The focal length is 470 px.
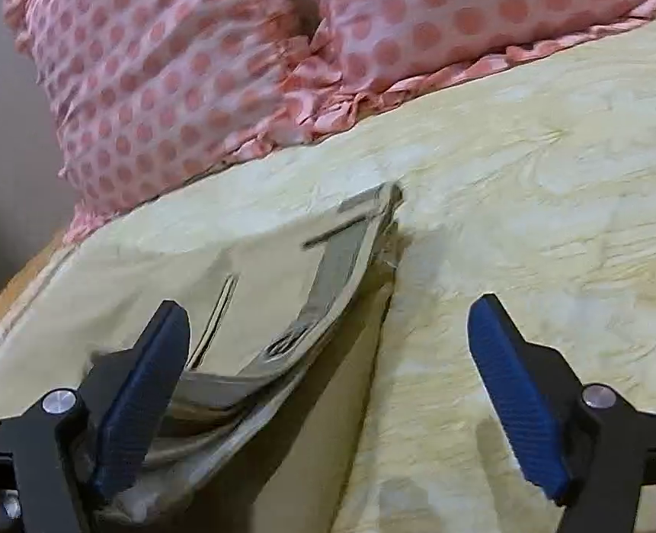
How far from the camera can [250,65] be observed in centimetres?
50.9

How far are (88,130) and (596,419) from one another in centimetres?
69.5

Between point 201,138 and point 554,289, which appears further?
point 201,138

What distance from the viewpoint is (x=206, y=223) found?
1.437 feet

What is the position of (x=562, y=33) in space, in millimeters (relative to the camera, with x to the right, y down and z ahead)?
(224, -210, 362)

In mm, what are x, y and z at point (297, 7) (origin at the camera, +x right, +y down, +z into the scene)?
(-41, -334, 543)

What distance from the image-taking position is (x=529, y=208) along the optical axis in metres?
0.22

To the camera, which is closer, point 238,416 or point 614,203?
point 238,416

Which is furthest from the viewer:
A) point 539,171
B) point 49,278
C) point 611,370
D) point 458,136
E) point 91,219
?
point 91,219

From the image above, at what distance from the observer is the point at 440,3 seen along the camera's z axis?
38.2 centimetres

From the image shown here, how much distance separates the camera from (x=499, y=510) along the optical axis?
0.396 ft

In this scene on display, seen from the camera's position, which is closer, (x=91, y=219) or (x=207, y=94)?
(x=207, y=94)

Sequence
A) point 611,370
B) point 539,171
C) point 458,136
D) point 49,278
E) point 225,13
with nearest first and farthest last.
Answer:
point 611,370
point 539,171
point 458,136
point 225,13
point 49,278

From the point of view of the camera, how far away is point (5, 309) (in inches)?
23.73

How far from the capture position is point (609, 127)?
0.23 m

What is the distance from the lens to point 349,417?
0.17m

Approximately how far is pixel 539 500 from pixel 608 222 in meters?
0.12

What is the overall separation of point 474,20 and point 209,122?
0.33 meters

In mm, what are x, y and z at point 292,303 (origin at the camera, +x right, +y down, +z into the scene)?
(-17, 18, 225)

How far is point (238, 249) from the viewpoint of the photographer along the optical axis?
0.30 m

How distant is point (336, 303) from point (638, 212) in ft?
0.46

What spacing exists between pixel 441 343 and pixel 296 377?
61 millimetres

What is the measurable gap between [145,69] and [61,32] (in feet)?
0.62
